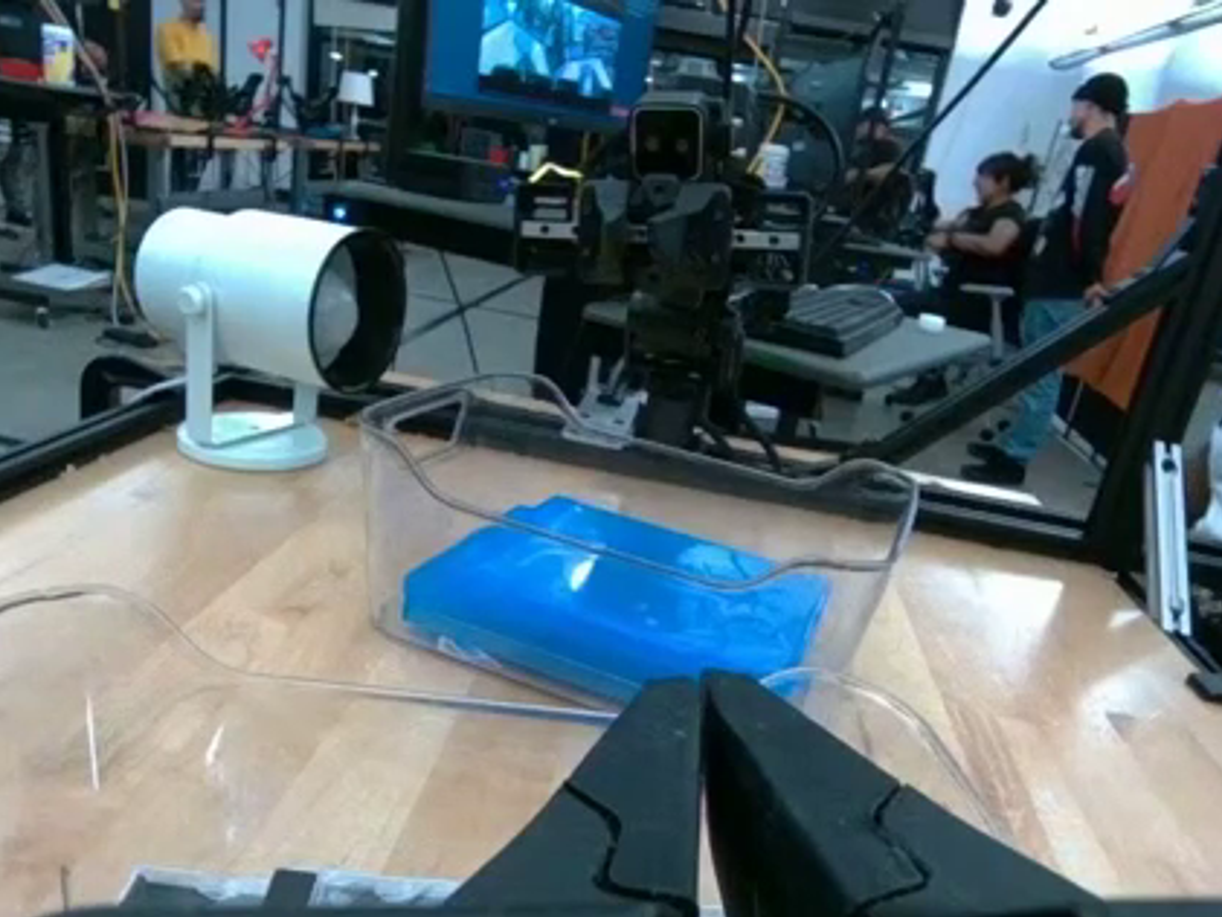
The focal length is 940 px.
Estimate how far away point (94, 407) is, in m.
0.728
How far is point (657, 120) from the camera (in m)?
0.571
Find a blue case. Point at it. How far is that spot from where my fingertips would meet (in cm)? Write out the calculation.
Where the fingertips would meet: pixel (689, 696), depth ≈ 11.0 cm
Blue case: pixel (573, 613), depth ≈ 44.9 cm
Forward = object depth − fingertip depth = 44.9 − 11.0 = 33.9 cm
Right of the fingertips ≈ -2.4 cm
Down from the fingertips ≈ 2.0 cm
Distance = √(forward² + right² + down²) = √(33.9² + (-2.4)² + 2.0²) = 34.0 cm
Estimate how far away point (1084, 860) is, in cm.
40.2
